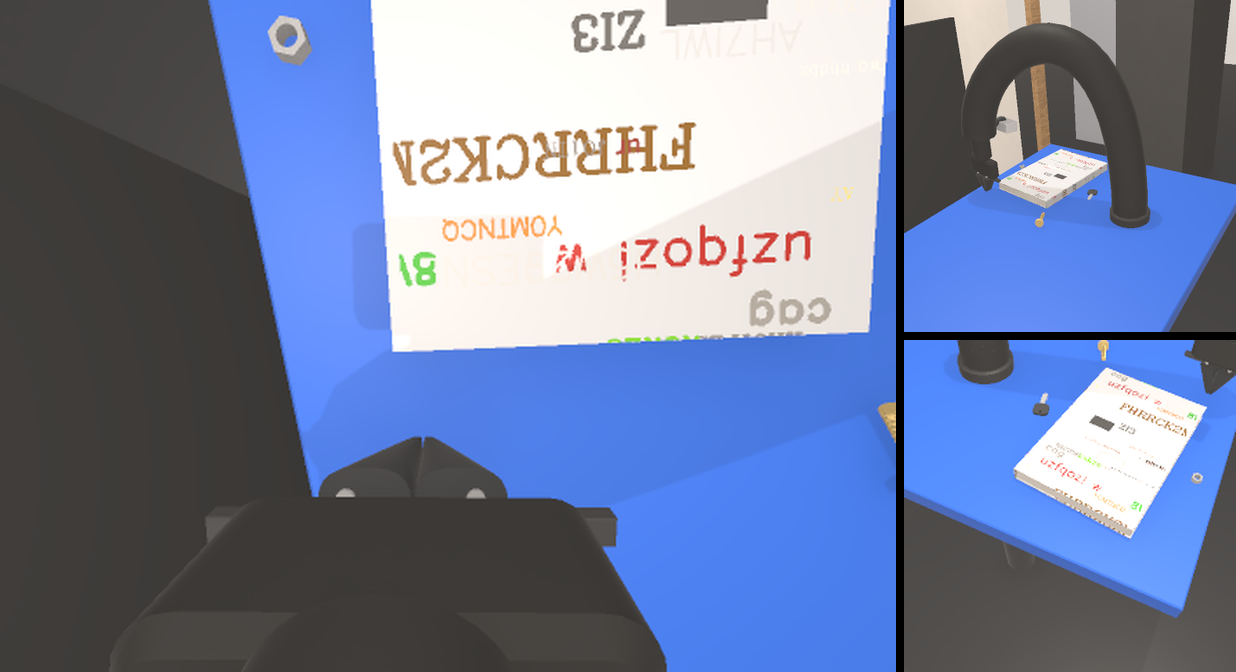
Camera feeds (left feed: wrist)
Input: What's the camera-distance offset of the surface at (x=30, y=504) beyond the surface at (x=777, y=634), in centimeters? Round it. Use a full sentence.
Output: The extra depth of the surface at (x=30, y=504) over the surface at (x=777, y=634) is 20 cm.
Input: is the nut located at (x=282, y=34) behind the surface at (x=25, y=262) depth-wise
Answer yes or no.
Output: no
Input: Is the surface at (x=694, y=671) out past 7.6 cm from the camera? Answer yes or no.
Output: yes
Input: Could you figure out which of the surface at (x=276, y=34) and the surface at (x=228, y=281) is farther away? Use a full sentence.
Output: Of the surface at (x=276, y=34) and the surface at (x=228, y=281), the camera is farther from the surface at (x=228, y=281).
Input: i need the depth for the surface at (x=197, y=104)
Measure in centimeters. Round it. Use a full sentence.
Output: The camera sees the surface at (x=197, y=104) at a depth of 87 cm.
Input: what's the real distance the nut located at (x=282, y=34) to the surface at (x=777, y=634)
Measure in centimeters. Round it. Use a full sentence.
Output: As the crow flies, the nut located at (x=282, y=34) to the surface at (x=777, y=634) is 32 cm.
